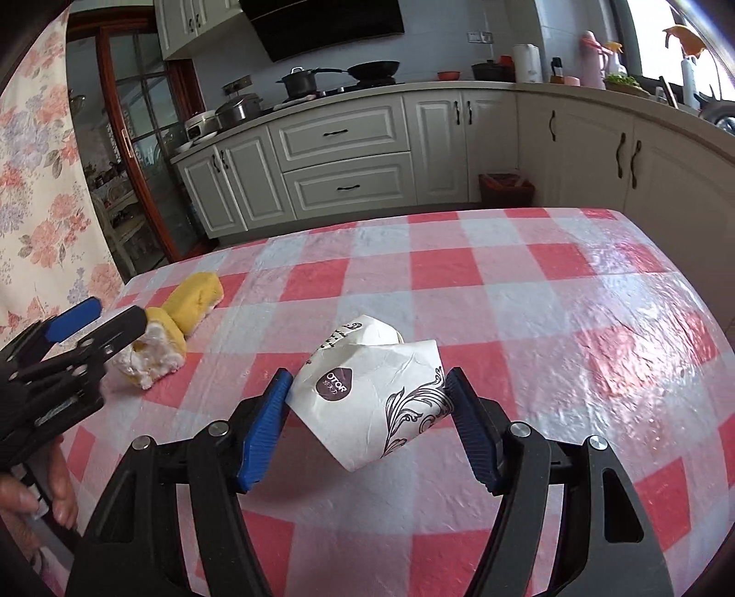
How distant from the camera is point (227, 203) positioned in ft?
5.325

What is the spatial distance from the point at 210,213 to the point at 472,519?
2091mm

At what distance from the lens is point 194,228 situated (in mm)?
1892

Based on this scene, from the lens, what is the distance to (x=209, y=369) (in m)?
0.195

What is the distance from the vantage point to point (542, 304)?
18.3 centimetres

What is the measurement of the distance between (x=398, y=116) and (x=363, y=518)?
150.7 centimetres

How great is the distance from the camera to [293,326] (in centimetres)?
21.4

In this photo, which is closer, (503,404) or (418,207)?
(503,404)

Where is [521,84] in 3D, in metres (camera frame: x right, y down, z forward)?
(0.719, -1.038, 0.894)

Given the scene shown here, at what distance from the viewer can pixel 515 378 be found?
147mm

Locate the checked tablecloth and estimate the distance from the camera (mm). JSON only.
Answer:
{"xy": [506, 285], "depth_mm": 205}

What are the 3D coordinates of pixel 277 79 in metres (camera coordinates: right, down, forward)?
(-0.643, -1.565, 1.444)

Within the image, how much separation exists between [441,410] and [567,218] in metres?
0.296

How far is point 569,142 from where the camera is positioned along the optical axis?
68.4 cm

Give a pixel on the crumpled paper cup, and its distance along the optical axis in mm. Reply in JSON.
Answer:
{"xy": [368, 395], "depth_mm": 101}

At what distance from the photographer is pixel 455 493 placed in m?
0.108

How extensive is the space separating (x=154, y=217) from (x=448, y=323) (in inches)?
79.37

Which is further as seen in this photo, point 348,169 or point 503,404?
point 348,169

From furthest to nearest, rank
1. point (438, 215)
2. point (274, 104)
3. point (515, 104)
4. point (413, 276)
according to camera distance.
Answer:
point (274, 104) → point (515, 104) → point (438, 215) → point (413, 276)
